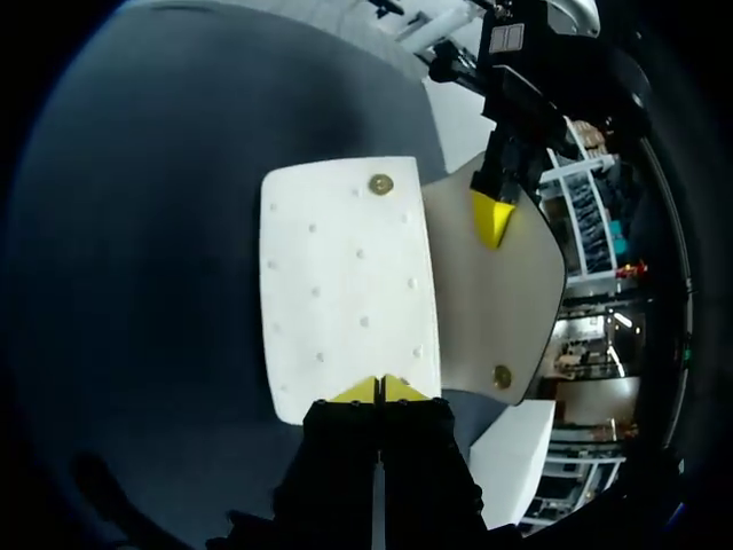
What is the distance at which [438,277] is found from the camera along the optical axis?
207 mm

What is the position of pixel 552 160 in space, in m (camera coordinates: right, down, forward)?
(2.060, -1.472, 2.047)

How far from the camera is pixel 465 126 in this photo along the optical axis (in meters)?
0.423

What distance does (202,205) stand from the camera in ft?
0.544

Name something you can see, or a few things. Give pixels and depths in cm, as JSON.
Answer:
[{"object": "snap", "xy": [501, 374], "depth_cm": 15.2}]

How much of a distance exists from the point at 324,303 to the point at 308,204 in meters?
0.074

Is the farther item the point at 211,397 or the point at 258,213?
the point at 258,213

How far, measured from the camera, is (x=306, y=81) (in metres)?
0.253

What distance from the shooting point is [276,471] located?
6.73 inches

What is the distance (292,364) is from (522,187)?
0.196 meters

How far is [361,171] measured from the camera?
0.170 meters

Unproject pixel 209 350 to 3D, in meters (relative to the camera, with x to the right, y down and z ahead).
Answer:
(-0.138, 0.053, 0.159)

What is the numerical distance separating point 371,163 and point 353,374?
0.512 feet

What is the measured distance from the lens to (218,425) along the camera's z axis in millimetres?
149

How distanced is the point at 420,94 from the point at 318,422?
0.687 metres

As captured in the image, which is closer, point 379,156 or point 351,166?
point 351,166

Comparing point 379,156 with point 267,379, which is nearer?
point 267,379

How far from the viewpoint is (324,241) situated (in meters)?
0.165
